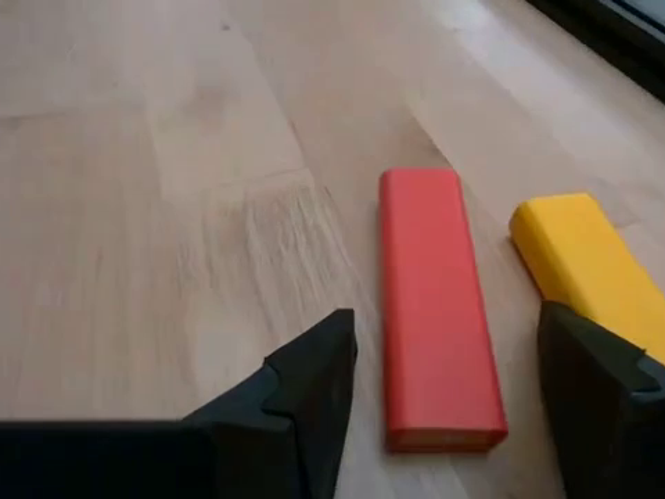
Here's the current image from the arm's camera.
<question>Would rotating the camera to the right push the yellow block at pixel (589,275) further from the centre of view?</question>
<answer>no</answer>
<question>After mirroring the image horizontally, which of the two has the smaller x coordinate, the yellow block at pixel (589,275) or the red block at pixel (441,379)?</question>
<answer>the yellow block</answer>
